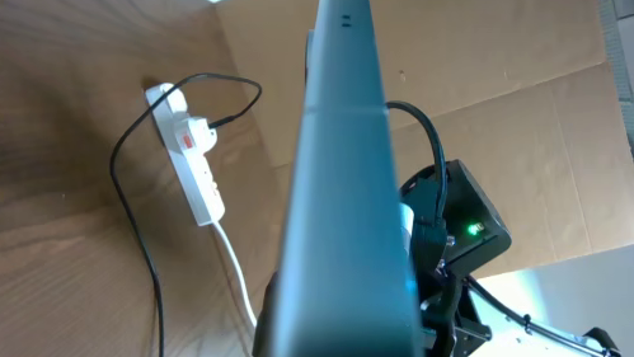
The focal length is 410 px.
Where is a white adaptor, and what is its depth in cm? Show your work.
Location: (189, 137)
Opposite edges: (171, 93), (221, 215)
Size in the image = sqrt((221 - 171)^2 + (215 - 93)^2) = 132 px
True size ≈ 19.2 cm
Depth = focal length * true size / size in the image = 410 * 19.2 / 132 = 59.6 cm
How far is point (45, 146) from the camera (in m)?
0.377
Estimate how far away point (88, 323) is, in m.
0.365
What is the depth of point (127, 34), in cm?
57.2
